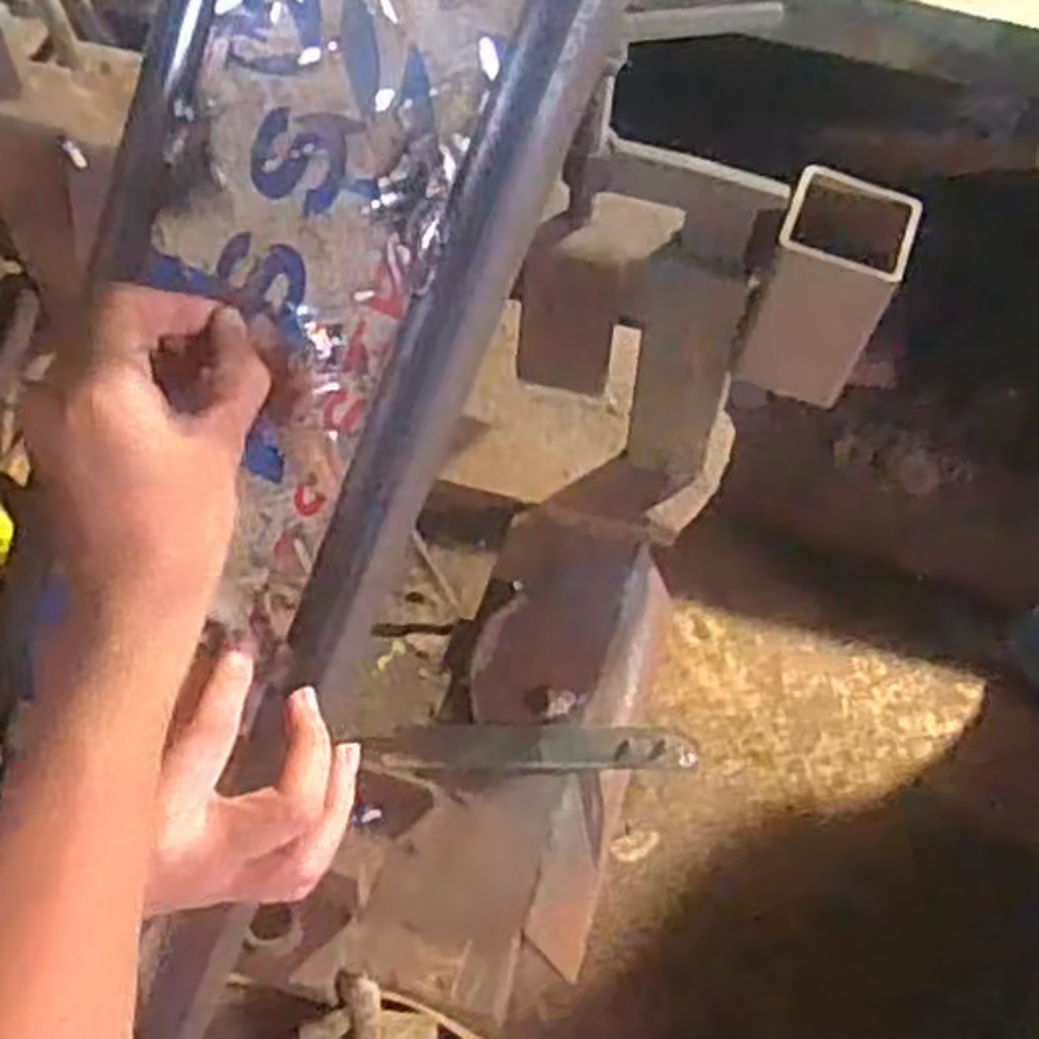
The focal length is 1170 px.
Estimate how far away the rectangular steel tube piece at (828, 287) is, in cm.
60.5
